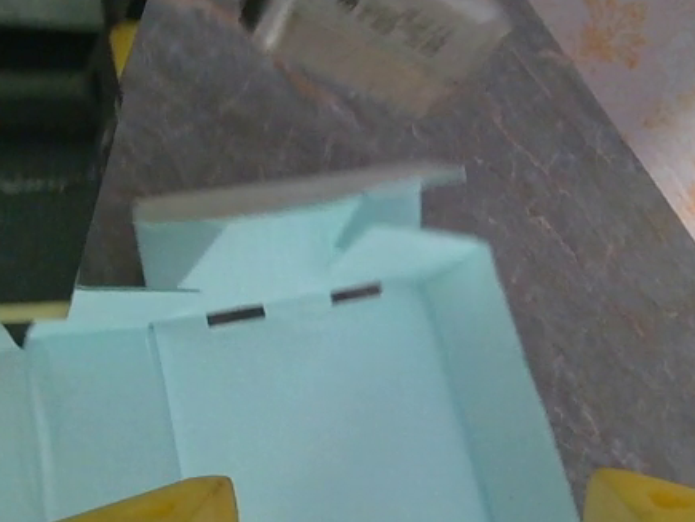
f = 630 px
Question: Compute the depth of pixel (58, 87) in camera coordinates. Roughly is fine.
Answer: 96 millimetres

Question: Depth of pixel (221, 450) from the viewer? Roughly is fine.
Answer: 214 millimetres

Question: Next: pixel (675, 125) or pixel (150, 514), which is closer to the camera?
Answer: pixel (150, 514)

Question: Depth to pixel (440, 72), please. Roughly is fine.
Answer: 116 millimetres

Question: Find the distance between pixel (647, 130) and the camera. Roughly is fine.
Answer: 443 millimetres

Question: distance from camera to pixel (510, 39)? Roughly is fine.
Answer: 421 millimetres

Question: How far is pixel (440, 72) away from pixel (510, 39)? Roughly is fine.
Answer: 340 millimetres

